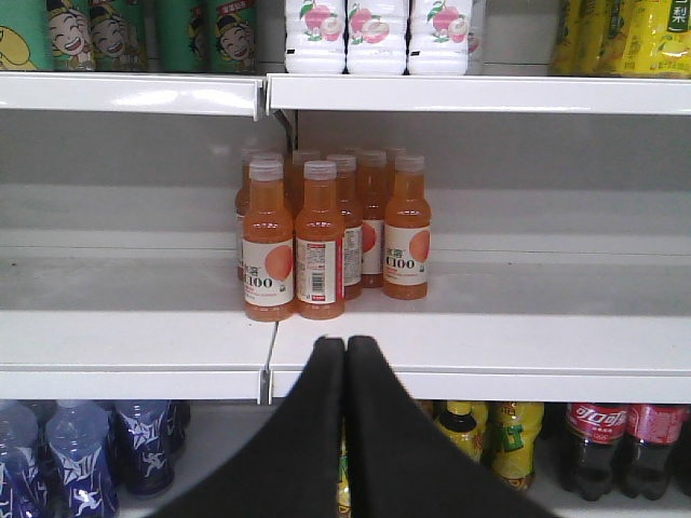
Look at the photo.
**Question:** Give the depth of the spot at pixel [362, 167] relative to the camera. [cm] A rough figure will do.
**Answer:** About 75 cm

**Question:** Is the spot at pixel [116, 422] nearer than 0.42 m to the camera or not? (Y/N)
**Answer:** N

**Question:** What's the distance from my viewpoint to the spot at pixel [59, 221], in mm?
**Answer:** About 859 mm

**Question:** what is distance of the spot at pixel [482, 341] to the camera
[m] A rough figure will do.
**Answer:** About 0.63 m

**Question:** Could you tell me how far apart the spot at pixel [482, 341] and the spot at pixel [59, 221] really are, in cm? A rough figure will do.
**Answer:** About 67 cm

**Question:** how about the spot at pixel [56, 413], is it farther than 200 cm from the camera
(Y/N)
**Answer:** N

